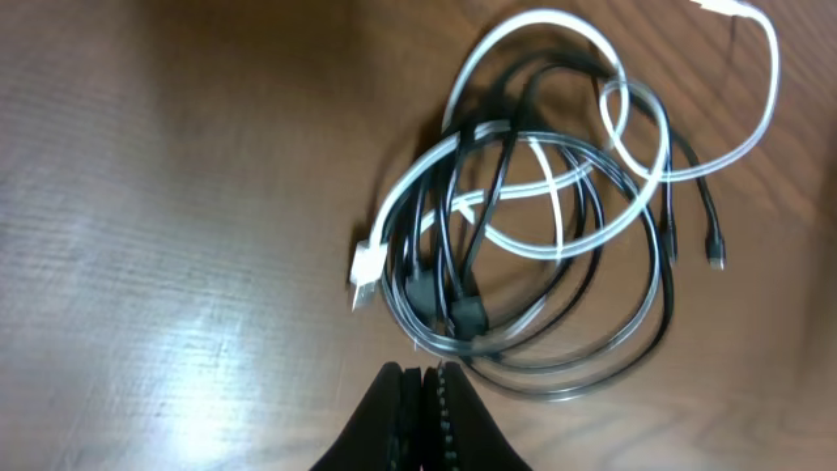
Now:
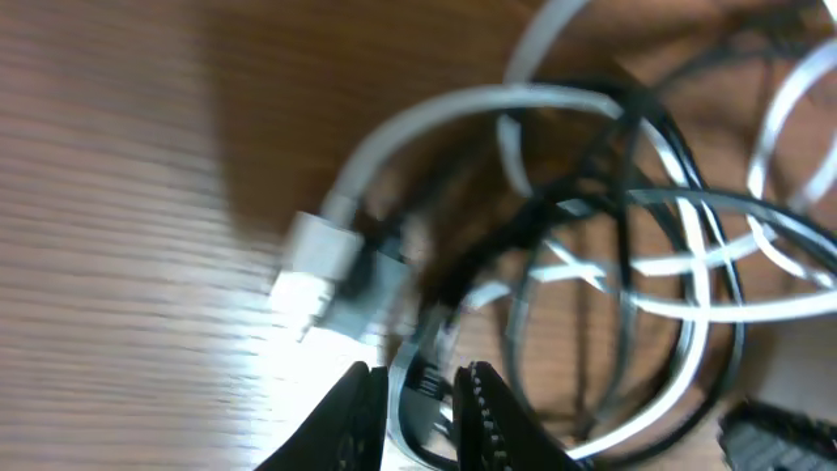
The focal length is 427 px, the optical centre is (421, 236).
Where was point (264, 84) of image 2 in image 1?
[335, 60]
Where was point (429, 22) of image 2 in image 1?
[437, 42]
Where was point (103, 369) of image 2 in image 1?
[174, 253]
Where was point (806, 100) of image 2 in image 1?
[626, 128]
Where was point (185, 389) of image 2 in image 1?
[231, 276]
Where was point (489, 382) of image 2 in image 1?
on the gripper
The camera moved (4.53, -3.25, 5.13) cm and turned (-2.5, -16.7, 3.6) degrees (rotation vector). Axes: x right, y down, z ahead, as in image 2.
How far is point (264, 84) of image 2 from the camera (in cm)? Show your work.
Match in image 1: (335, 60)
Lens distortion: small
With the camera's turn undone = (335, 60) rotated by (2.5, 16.7, -3.6) degrees = (449, 43)
Shift in x = 449 − 264 = 185 px
Pixels from centre = 449 − 421 = 28 px
Depth = (focal length × move right − pixels from centre × move ahead) ÷ shift = (427 × 4.53 − 28 × 5.13) ÷ 185 = (1934.31 − 143.64) ÷ 185 = 1790.67 ÷ 185 = 9.7 cm
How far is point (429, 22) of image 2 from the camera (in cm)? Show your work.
Match in image 1: (437, 42)
Lens distortion: small
With the camera's turn undone = (437, 42) rotated by (2.5, 16.7, -3.6) degrees = (554, 3)
Shift in x = 554 − 429 = 125 px
Pixels from centre = 554 − 421 = 133 px
Depth = (focal length × move right − pixels from centre × move ahead) ÷ shift = (427 × 4.53 − 133 × 5.13) ÷ 125 = (1934.31 − 682.29) ÷ 125 = 1252.02 ÷ 125 = 10.0 cm
